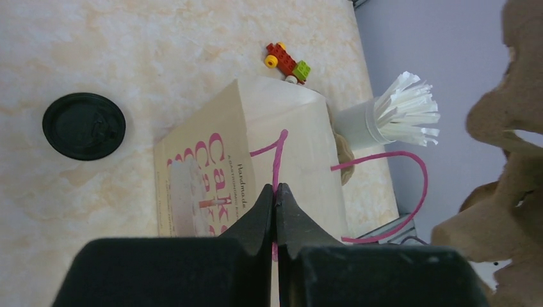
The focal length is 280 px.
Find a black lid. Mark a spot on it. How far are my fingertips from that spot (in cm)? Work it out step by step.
Where the fingertips would meet: pixel (276, 189), depth: about 14.9 cm
Black lid: pixel (84, 124), depth: about 37.5 cm
Forward = object depth - fingertip depth = 37.5 - 14.9 = 22.6 cm
Right of the fingertips: about -26.2 cm
Down from the fingertips: about -5.9 cm
Straight-line distance = sqrt(forward^2 + right^2 + down^2) = sqrt(22.6^2 + (-26.2)^2 + (-5.9)^2) = 35.1 cm
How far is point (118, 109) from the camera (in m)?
0.389
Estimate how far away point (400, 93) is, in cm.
55.9
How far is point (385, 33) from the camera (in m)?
0.886
